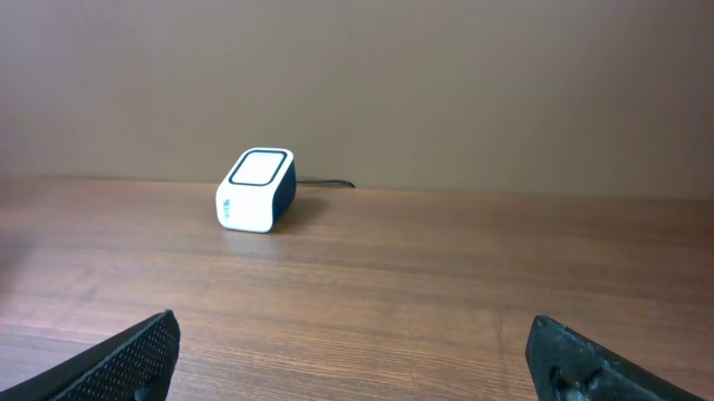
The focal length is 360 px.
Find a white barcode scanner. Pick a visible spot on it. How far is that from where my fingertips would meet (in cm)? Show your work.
Where the fingertips would meet: pixel (353, 331), depth ≈ 9.5 cm
White barcode scanner: pixel (257, 188), depth ≈ 50.1 cm
Forward = object depth - fingertip depth = 50.1 - 9.5 = 40.6 cm
Right of the fingertips ≈ -13.3 cm
Down from the fingertips ≈ -4.9 cm
Total distance = √(forward² + right² + down²) = √(40.6² + (-13.3)² + (-4.9)²) = 43.0 cm
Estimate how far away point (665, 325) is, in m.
0.329
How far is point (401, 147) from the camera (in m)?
0.599
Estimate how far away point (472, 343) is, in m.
0.320
